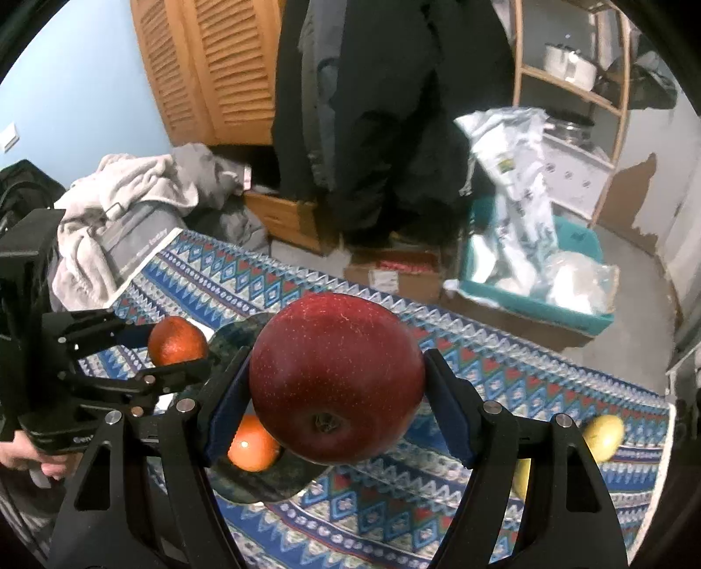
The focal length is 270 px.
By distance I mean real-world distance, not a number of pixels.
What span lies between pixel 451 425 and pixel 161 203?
2.263 feet

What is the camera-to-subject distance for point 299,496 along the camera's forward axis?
0.739ft

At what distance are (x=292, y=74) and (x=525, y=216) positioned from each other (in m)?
0.533

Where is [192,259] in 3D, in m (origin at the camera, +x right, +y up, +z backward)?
(-0.298, 0.048, -0.491)

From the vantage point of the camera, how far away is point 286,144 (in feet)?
1.872

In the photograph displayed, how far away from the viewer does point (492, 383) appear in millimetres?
294

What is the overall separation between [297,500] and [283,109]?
2.274 feet

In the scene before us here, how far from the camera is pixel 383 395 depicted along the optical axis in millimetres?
79

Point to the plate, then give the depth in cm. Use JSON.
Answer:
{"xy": [271, 481], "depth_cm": 25.0}

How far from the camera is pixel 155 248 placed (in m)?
0.533

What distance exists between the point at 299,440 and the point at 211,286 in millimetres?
441

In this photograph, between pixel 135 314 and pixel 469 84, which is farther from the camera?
pixel 135 314

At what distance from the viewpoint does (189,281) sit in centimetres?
47.7

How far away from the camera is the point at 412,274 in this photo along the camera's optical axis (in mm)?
697

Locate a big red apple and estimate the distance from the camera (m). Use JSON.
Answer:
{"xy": [337, 376], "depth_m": 0.079}

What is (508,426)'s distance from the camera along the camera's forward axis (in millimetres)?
58

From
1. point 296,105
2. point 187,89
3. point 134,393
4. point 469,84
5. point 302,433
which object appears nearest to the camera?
point 302,433

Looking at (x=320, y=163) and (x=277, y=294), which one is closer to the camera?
(x=277, y=294)

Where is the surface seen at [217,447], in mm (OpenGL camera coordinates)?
(-36, -49, -63)
